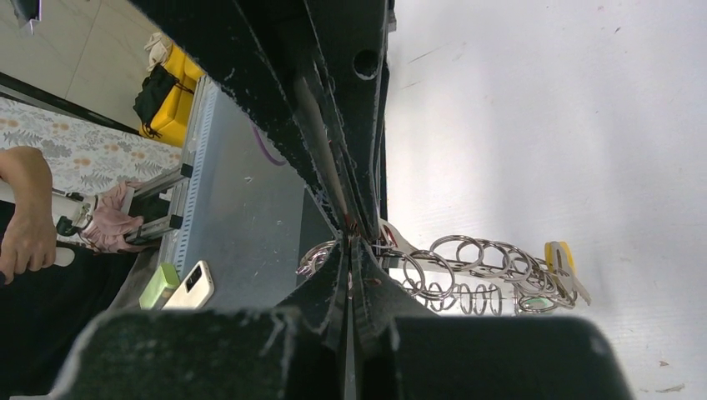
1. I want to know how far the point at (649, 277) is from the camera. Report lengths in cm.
Depth: 28.1 centimeters.
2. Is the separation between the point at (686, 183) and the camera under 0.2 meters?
no
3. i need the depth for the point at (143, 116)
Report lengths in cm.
230.4 centimeters or so.
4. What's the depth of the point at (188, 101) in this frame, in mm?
Close to 2260 millimeters.
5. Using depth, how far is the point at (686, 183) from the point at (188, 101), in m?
Roughly 2.455 meters in a straight line.
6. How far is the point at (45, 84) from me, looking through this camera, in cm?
Close to 210.5 centimeters.
